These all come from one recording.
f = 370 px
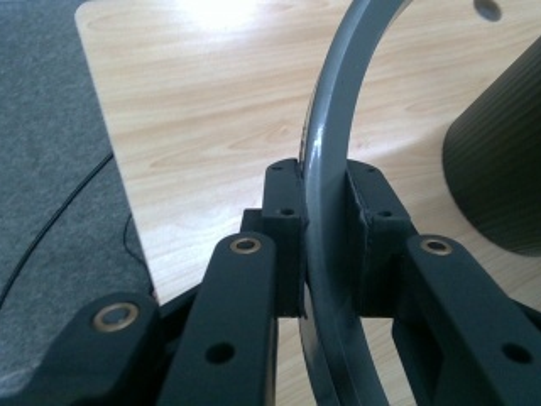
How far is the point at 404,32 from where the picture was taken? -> Roughly 0.472 m from the viewpoint.
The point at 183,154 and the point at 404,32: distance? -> Somewhere around 0.336 m.
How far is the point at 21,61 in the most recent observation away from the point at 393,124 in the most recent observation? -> About 1.082 m.
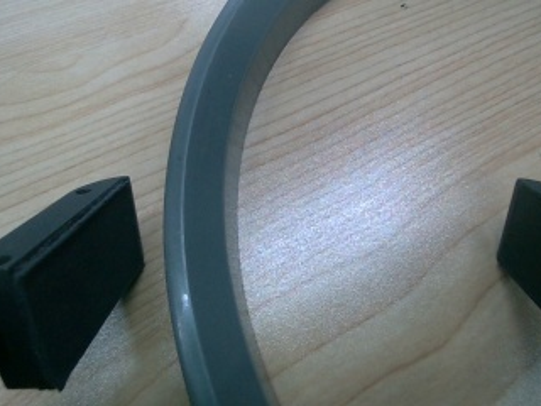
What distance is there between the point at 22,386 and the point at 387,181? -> About 0.092 m, straight-line.
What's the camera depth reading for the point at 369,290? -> Around 0.092 m.
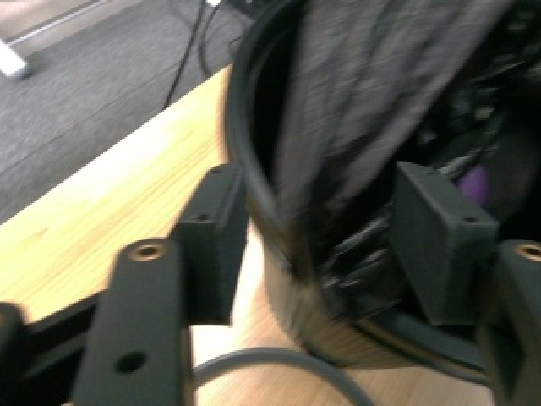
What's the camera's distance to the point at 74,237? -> I'd say 0.420 m.
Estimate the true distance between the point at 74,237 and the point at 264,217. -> Estimated: 0.345 m.
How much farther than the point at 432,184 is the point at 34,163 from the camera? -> 1.121 m more distance.
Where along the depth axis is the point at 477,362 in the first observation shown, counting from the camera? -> Roughly 0.048 m from the viewpoint.
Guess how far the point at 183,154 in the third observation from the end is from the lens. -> It's roughly 0.360 m from the lens.
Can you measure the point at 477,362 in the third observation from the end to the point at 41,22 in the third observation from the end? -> Just about 1.372 m.
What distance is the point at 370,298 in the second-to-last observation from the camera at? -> That's 0.091 m.
